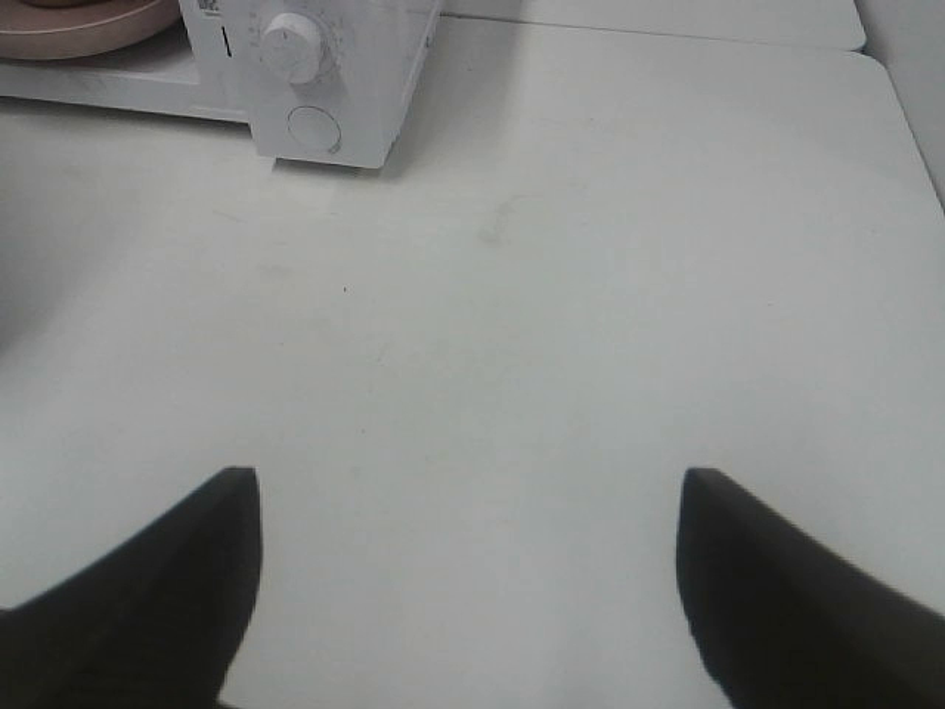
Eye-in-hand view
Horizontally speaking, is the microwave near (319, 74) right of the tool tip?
No
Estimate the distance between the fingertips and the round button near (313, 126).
Roughly 16.7 inches.
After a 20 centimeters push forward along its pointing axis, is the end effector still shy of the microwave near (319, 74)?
Yes
